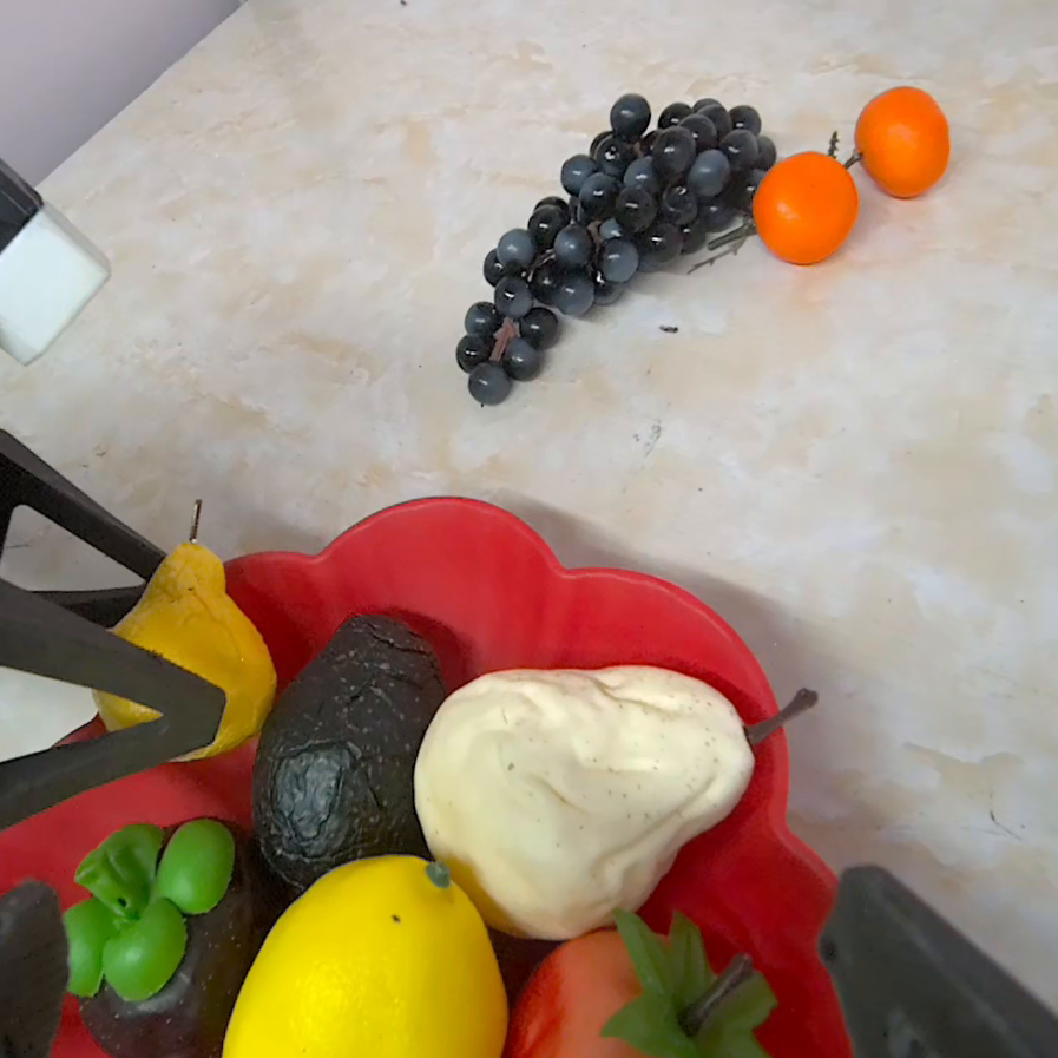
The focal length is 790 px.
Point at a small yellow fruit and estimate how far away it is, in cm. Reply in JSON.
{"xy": [370, 1012], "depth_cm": 17.2}
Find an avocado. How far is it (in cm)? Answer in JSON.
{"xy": [347, 727], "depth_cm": 23.1}
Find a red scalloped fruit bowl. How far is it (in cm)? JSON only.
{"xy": [448, 565], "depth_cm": 27.3}
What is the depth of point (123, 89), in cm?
73.4
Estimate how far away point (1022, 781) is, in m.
0.223
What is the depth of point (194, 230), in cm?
52.6
